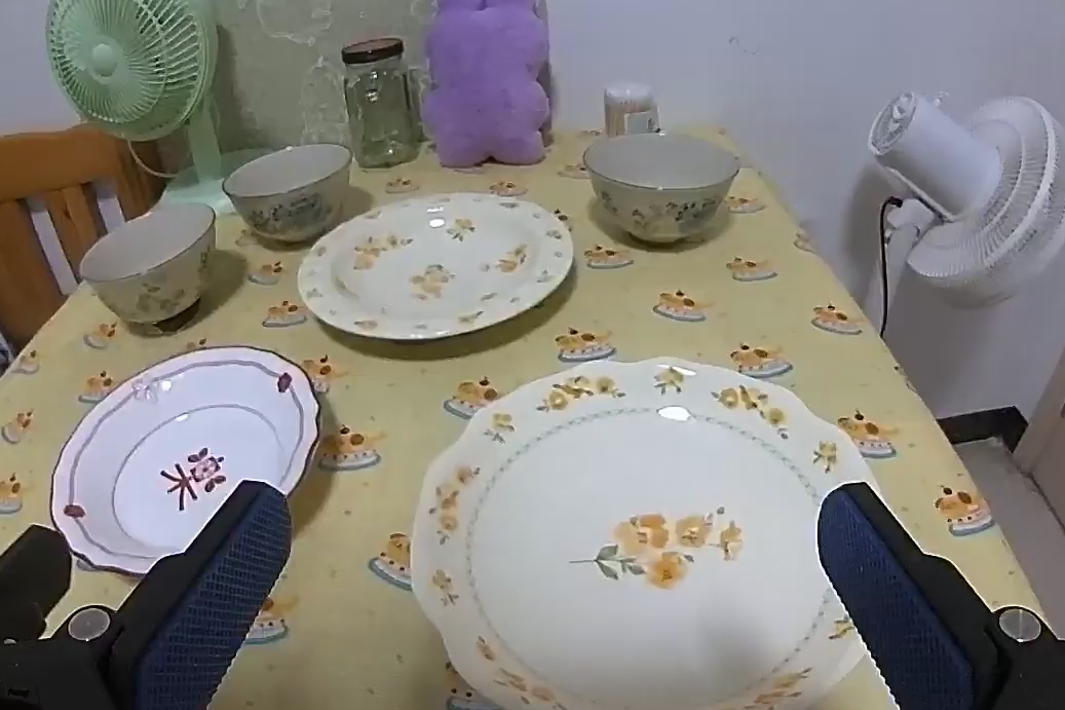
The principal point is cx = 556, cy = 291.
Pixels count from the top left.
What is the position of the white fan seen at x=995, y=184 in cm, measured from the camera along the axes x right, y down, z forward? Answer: (52.2, -14.3, 60.6)
